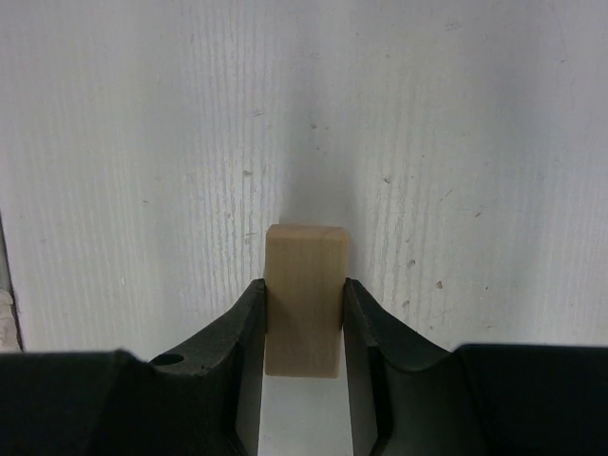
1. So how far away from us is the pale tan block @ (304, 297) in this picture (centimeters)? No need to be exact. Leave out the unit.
13
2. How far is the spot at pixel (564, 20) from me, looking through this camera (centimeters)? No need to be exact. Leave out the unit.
14
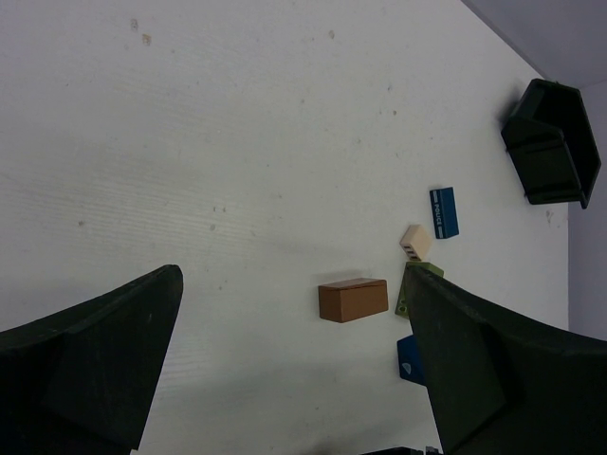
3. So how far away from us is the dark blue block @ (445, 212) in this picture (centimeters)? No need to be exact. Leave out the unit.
44
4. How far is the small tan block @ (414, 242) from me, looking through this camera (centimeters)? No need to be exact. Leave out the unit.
40
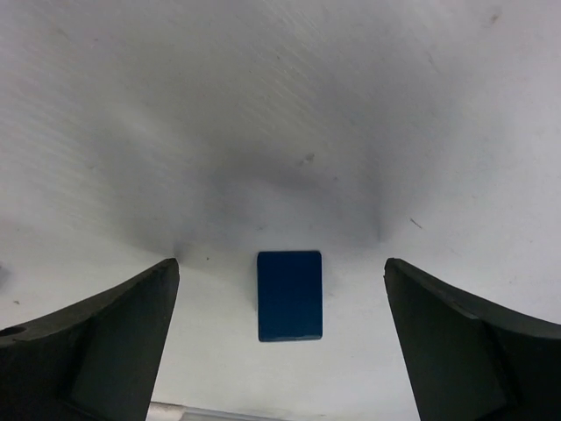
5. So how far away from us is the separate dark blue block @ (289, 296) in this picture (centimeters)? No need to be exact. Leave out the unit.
16
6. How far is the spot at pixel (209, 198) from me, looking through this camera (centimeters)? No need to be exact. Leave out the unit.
13
